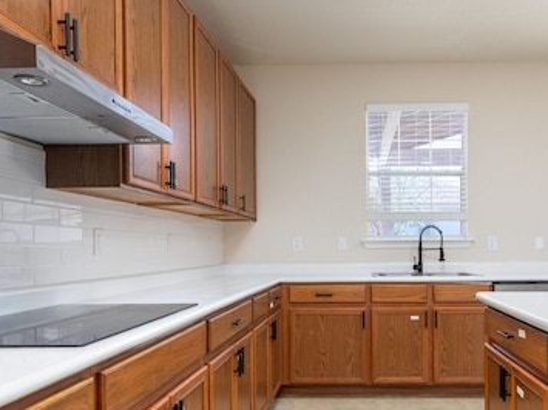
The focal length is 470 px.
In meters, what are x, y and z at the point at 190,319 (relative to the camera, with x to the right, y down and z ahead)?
(-0.27, 0.39, 1.62)

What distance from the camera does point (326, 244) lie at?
12.8 ft

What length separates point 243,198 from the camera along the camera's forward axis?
350cm

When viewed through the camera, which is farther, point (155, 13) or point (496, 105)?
point (496, 105)

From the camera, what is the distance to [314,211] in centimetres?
394

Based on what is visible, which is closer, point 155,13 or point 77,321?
point 77,321

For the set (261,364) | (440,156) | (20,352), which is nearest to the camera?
(20,352)

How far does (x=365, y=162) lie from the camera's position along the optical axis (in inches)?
154

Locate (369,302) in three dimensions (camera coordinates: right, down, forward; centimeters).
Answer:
(68, 69, 318)

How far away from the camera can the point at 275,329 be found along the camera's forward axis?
10.3 feet

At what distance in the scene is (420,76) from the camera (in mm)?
3867

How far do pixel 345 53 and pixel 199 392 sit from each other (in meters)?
2.90

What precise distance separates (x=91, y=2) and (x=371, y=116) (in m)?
2.59

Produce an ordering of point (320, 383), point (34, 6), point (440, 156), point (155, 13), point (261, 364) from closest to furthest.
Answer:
point (34, 6), point (155, 13), point (261, 364), point (320, 383), point (440, 156)

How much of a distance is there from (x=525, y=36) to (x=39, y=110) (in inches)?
127

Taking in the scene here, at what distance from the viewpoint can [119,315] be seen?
5.44 feet

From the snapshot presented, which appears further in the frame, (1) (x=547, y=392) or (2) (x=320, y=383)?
(2) (x=320, y=383)

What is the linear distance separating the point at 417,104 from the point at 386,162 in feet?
1.80

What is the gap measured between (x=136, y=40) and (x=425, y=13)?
76.0 inches

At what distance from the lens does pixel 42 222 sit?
6.43ft

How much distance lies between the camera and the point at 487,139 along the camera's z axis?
12.3ft

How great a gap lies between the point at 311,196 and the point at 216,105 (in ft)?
4.18

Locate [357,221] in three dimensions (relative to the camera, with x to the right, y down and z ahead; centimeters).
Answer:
(71, 14, 386)
